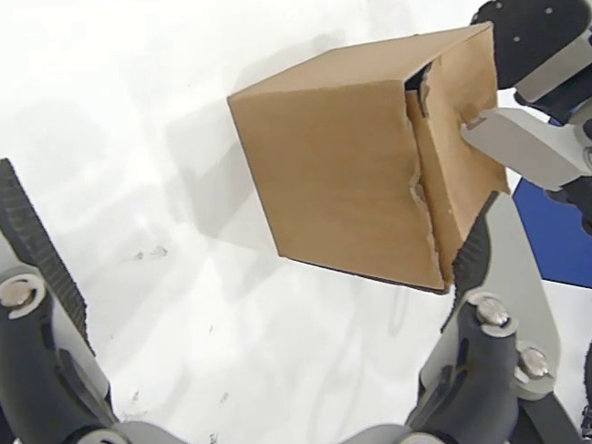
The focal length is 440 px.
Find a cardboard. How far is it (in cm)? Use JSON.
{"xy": [367, 176], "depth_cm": 15.3}
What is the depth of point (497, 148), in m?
0.170
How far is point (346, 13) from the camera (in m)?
0.237
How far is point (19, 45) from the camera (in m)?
0.127
